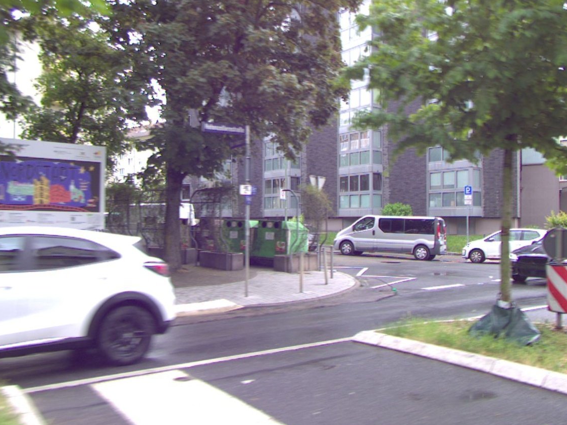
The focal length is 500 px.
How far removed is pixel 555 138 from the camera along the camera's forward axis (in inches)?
254

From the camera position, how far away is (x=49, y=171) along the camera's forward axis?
1152cm

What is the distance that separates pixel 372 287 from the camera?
11.8 meters

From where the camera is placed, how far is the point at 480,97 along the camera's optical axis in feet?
16.5

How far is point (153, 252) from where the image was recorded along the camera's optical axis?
5.88 meters

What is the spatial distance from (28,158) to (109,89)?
277cm

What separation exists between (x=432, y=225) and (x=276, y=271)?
10873 millimetres

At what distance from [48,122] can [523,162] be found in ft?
88.9

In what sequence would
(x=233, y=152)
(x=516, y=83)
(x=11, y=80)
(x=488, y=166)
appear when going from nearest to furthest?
1. (x=516, y=83)
2. (x=11, y=80)
3. (x=233, y=152)
4. (x=488, y=166)

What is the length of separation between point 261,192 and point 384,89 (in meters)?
30.1

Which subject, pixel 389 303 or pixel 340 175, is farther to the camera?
pixel 340 175

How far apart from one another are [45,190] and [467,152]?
31.7 feet

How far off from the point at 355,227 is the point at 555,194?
755 inches

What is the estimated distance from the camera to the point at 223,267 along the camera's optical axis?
48.6ft

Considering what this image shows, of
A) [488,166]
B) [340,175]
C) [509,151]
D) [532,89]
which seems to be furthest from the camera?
[340,175]

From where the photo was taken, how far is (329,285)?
474 inches

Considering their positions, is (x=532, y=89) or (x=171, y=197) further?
(x=171, y=197)

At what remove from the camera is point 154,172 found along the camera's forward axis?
52.8ft

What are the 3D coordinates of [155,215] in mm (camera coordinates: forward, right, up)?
(17335, -4536, -121)

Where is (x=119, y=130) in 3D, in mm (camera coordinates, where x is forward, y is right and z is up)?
(19941, -6719, 3235)

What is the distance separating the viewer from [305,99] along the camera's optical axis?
409 inches

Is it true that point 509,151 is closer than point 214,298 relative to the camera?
Yes

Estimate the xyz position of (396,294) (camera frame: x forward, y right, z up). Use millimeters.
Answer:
(11016, 2424, -1702)
